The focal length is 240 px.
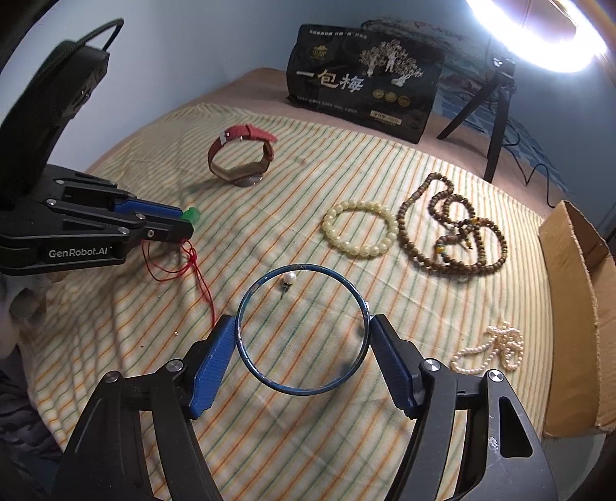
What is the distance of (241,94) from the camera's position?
37.7 cm

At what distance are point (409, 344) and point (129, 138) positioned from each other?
0.449m

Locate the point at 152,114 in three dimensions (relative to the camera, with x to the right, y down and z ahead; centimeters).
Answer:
(-28.7, -26.9, 32.3)

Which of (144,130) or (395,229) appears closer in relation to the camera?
(395,229)

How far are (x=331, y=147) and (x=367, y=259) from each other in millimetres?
155

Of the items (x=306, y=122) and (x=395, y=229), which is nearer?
(x=395, y=229)

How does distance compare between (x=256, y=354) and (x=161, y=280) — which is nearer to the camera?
(x=256, y=354)

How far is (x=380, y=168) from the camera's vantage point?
0.233m

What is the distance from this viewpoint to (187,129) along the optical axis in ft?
0.909

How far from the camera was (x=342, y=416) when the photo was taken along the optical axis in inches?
4.17

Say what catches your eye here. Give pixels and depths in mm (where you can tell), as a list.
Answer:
- thin blue metal bangle (246, 347)
- woven striped cotton cloth (347, 424): 103 mm

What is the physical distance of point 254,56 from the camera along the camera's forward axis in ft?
1.457

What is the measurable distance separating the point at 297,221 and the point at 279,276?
0.165 ft

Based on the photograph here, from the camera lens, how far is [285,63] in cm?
54.9

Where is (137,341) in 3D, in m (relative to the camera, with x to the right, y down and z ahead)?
(-0.111, 0.057, 0.124)

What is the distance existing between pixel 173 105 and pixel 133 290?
0.412 metres

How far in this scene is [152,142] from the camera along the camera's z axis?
26.3cm

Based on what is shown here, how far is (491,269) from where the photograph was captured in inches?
6.19
